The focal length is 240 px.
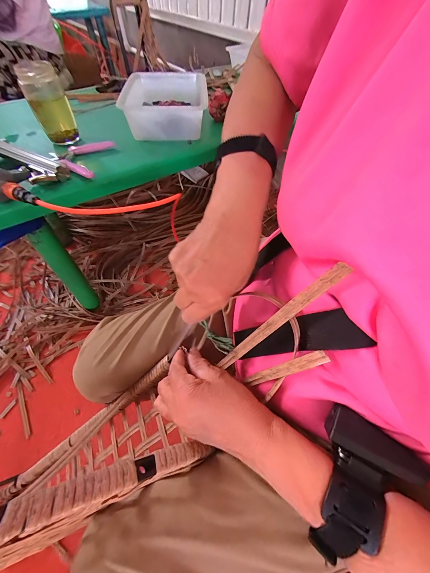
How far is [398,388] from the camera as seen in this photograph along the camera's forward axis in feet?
0.486

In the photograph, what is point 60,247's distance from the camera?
0.650m

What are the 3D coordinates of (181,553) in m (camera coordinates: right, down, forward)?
(-0.029, 0.230, 0.208)

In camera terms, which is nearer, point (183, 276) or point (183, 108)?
point (183, 276)

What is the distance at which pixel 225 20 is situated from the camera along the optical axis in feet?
4.172

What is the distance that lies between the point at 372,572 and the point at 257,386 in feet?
0.479

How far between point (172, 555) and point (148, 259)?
2.994ft

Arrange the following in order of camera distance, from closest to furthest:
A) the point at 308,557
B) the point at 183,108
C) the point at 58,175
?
the point at 308,557 → the point at 58,175 → the point at 183,108

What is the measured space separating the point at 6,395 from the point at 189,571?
2.451ft

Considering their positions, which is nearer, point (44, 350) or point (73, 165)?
point (73, 165)

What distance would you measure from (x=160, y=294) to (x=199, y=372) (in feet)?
2.141

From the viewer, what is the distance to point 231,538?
8.26 inches

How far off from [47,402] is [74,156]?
2.151 feet

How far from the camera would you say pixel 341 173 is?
159 mm

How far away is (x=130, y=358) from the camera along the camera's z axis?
0.346 m

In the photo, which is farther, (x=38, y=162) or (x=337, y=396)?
(x=38, y=162)

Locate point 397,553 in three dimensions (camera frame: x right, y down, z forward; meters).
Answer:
(0.119, 0.174, 0.157)

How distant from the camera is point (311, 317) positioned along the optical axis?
0.214 m

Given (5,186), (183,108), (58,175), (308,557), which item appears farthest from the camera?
(183,108)

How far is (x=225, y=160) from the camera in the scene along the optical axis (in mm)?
253

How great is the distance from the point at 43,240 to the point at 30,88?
315mm

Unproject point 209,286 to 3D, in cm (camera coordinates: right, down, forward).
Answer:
(-0.5, 0.0, 22.1)

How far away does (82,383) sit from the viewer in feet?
1.181
